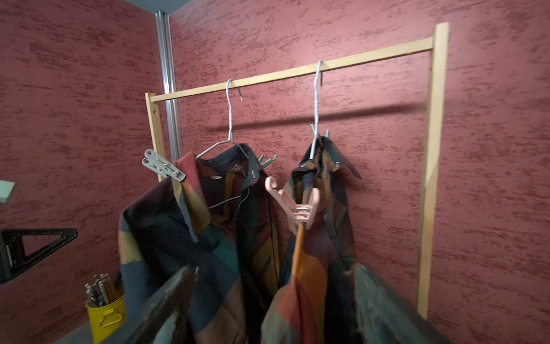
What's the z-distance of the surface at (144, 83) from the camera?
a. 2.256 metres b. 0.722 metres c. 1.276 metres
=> b. 0.722 metres
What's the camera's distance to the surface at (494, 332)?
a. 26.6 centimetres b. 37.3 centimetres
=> b. 37.3 centimetres
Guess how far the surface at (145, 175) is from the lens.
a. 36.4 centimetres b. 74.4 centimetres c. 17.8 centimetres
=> b. 74.4 centimetres
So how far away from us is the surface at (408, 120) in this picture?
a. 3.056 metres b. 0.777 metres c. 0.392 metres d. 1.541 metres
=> c. 0.392 metres
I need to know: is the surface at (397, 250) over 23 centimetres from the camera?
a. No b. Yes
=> b. Yes
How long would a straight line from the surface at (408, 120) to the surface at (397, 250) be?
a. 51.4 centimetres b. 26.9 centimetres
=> b. 26.9 centimetres
